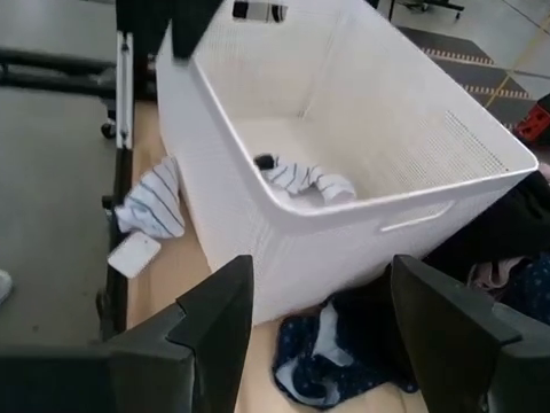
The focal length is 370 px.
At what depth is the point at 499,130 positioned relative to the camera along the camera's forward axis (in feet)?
1.239

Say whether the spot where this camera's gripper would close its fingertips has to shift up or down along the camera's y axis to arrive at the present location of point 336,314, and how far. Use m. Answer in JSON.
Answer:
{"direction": "down", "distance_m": 0.100}

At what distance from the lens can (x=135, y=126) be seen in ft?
1.820

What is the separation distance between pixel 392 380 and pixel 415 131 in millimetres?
305

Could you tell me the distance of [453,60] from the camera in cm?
344.7

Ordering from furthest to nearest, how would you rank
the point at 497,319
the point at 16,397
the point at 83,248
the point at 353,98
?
the point at 83,248 > the point at 353,98 > the point at 497,319 > the point at 16,397

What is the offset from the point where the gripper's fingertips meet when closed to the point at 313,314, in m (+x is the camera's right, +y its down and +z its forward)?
(0.029, 0.100, 0.297)

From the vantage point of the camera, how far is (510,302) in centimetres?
34.8

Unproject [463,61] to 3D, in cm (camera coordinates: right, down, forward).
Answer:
(180.8, -138.8, 348.0)

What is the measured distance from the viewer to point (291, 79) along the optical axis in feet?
1.961

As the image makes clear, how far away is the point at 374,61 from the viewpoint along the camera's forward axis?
20.56 inches

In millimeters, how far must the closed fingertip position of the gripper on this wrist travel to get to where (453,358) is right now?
44

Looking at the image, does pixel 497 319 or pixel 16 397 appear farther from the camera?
pixel 497 319

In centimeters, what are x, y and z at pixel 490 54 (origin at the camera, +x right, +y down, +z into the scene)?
(226.2, -158.9, 378.6)

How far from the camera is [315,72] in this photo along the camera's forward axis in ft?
1.992

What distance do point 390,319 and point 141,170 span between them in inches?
14.29

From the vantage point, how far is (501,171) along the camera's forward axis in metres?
0.380

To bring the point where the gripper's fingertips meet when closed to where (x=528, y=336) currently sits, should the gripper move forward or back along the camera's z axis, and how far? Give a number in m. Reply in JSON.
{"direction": "back", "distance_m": 0.050}

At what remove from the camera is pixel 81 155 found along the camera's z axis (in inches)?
62.28

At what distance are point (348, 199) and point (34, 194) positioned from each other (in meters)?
1.353

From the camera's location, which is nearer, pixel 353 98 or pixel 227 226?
pixel 227 226

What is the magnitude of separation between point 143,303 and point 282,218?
225 millimetres

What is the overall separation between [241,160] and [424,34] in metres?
4.163

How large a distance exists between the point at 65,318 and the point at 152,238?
3.057 ft

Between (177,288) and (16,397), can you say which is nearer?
(16,397)

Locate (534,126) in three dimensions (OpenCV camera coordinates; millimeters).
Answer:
(1876, -575, 2601)

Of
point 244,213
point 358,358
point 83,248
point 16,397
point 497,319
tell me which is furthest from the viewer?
point 83,248
